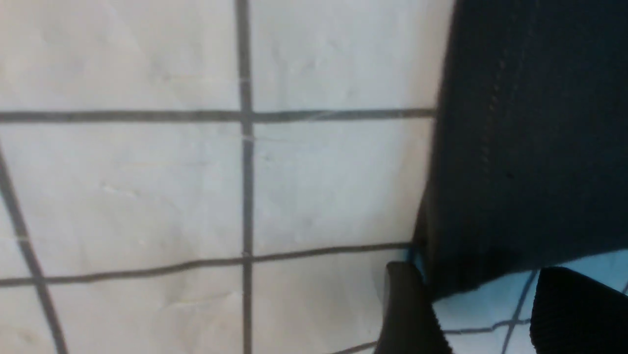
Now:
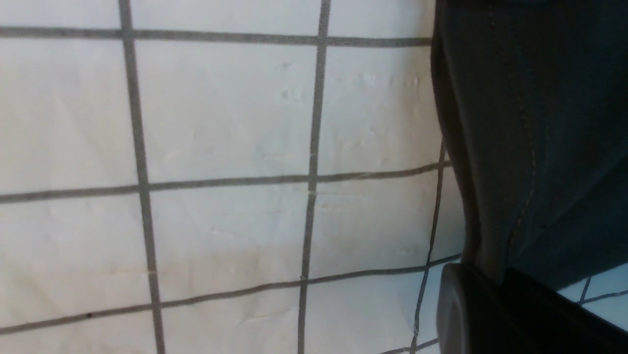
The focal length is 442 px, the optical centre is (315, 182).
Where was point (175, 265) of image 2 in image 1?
[55, 231]
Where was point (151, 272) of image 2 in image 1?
[21, 238]
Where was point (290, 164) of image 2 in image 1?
[210, 93]
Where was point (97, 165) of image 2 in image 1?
out of view
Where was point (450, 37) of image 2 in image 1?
out of view
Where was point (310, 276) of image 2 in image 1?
[255, 252]
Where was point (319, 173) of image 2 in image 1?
[255, 108]
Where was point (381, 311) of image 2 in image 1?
[356, 298]
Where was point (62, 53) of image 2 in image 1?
out of view
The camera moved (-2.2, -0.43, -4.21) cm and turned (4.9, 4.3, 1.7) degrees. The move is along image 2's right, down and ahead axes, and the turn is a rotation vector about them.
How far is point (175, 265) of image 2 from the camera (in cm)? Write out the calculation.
Match in image 1: (55, 231)
Lens distortion: small
Without the rotation = (55, 231) rotated by (-4.9, -4.3, -1.7) degrees = (6, 282)
Parallax in x = 6 - 175 = -169 px
Pixels from centre = 6 - 315 = -309 px
Depth = (focal length × move right - pixels from centre × move ahead) / parallax = (442 × (-2.2) - (-309) × (-4.21)) / (-169) = (-972.4 - 1300.89) / (-169) = -2273.29 / (-169) = 13.5 cm
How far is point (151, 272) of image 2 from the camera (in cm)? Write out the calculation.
Match in image 1: (21, 238)
Lens distortion: small
Without the rotation = (21, 238) rotated by (-4.9, -4.3, -1.7) degrees = (-32, 291)
Parallax in x = -32 - 151 = -183 px
Pixels from centre = -32 - 315 = -347 px
Depth = (focal length × move right - pixels from centre × move ahead) / parallax = (442 × (-2.2) - (-347) × (-4.21)) / (-183) = (-972.4 - 1460.87) / (-183) = -2433.27 / (-183) = 13.3 cm
